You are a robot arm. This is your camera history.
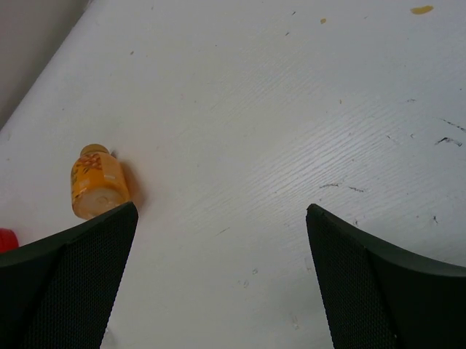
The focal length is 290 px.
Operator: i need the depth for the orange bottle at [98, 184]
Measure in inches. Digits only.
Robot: 12.8
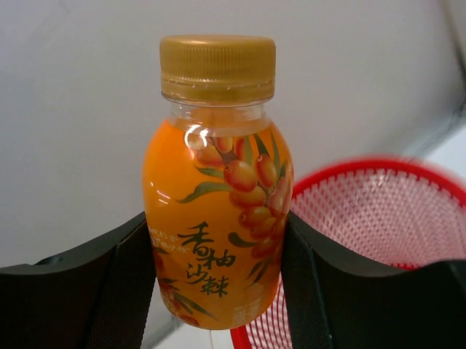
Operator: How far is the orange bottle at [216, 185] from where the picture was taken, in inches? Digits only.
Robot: 3.5
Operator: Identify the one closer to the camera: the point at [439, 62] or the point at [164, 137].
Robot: point at [164, 137]
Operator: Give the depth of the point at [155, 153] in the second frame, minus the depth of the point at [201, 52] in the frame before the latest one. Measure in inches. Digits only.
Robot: -9.9
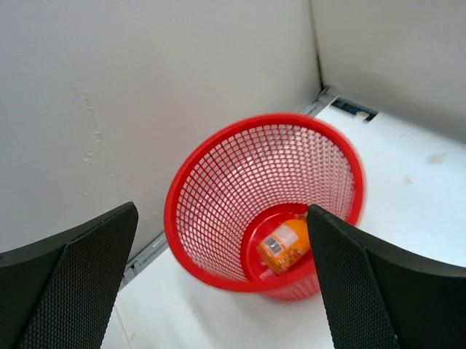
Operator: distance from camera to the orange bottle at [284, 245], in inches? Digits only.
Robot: 18.2
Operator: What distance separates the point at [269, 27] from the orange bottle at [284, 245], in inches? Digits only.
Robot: 17.4
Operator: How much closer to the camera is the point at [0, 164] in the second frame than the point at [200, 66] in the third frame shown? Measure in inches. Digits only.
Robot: 5.3
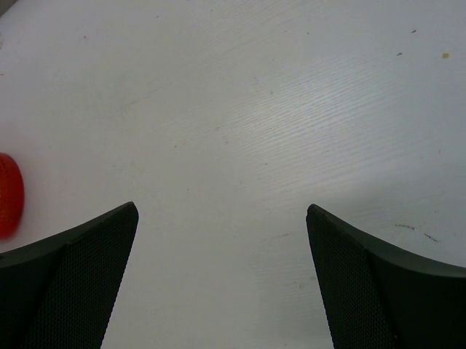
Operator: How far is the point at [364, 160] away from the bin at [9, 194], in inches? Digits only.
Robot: 22.8
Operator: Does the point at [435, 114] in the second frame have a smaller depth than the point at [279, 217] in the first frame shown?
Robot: no
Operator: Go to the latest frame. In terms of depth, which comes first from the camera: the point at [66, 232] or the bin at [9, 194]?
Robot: point at [66, 232]
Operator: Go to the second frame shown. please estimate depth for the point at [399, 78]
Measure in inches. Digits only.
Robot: 20.3
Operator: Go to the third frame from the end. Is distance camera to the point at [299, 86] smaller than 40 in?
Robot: yes
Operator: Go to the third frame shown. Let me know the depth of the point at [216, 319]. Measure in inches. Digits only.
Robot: 19.5
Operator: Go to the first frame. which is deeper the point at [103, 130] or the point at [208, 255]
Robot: point at [103, 130]
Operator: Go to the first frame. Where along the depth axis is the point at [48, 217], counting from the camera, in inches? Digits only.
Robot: 19.6
